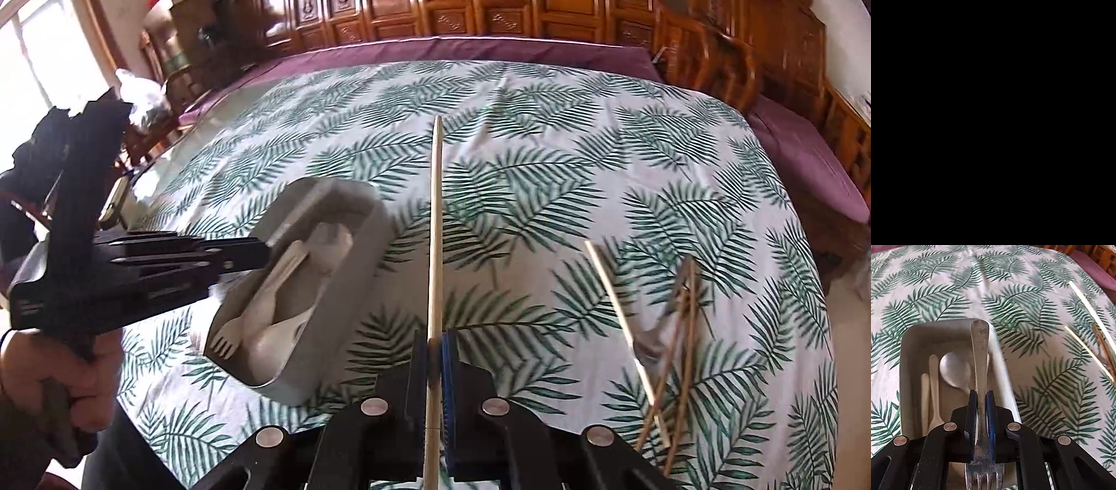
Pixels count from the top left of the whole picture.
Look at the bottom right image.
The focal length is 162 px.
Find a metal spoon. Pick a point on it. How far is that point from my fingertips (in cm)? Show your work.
Where the fingertips would meet: pixel (981, 397), depth ≈ 13.1 cm
Metal spoon: pixel (954, 370), depth ≈ 21.5 cm
Forward = object depth - fingertip depth = 21.5 - 13.1 = 8.4 cm
Right of the fingertips ≈ -3.7 cm
Down from the fingertips ≈ -1.4 cm
Straight-line distance = sqrt(forward^2 + right^2 + down^2) = sqrt(8.4^2 + (-3.7)^2 + (-1.4)^2) = 9.3 cm
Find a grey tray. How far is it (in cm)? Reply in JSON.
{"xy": [908, 360], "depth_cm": 19.6}
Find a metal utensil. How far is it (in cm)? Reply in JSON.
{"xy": [980, 351], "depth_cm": 14.1}
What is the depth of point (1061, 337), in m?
0.297
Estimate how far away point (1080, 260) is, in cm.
84.0
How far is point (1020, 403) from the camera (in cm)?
22.0
